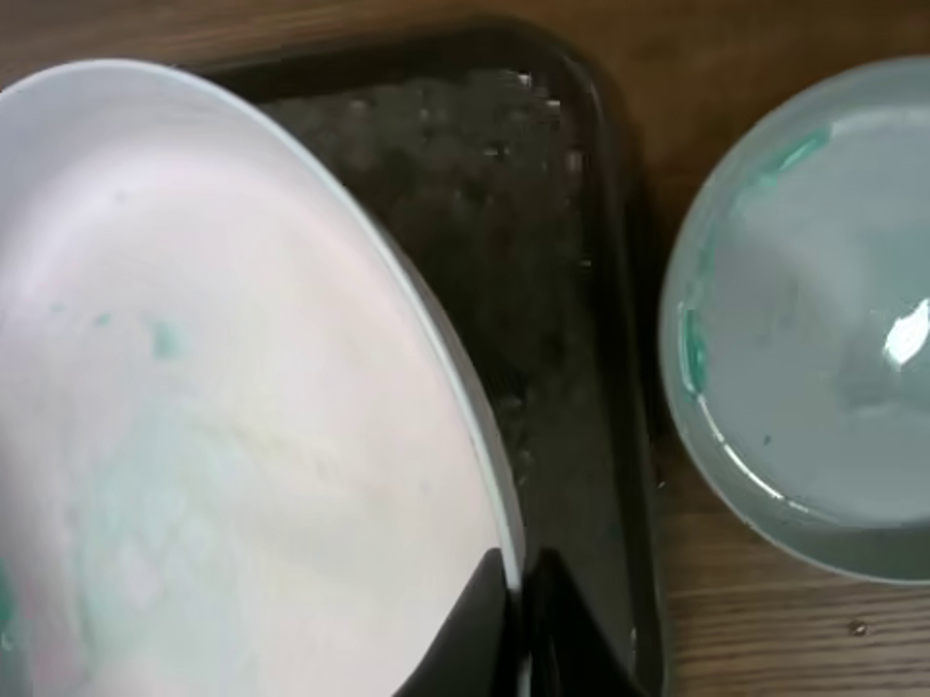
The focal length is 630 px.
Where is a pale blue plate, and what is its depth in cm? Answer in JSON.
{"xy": [888, 378], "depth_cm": 24.4}
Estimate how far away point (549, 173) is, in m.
0.250
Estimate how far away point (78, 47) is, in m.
0.262
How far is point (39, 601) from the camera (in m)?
0.163
